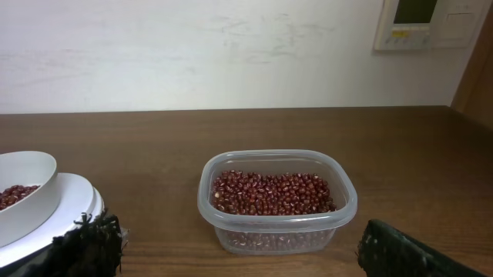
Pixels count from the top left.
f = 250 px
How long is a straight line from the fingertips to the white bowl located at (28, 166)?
The gap is 0.335 meters.
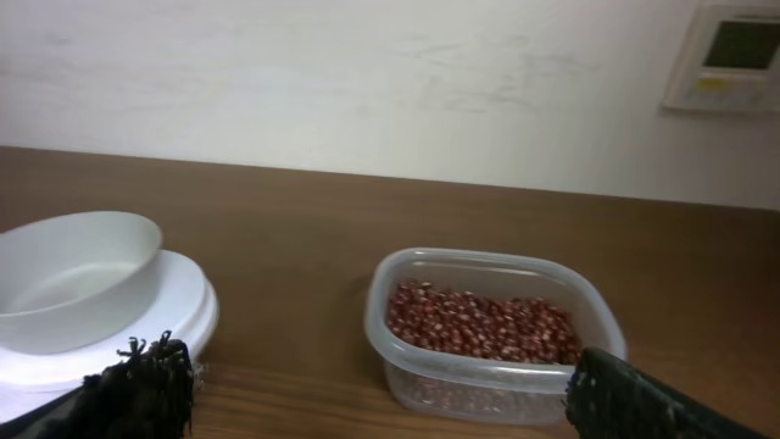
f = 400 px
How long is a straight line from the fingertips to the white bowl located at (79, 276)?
The gap is 0.329 meters.
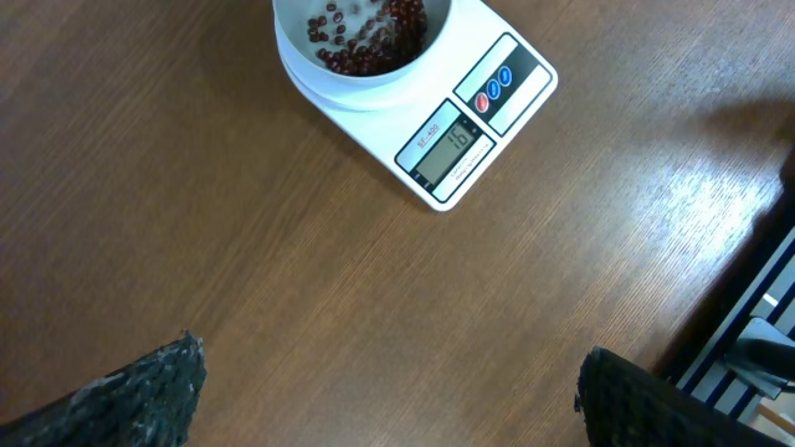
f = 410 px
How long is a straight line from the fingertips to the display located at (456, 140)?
The gap is 0.259 meters.
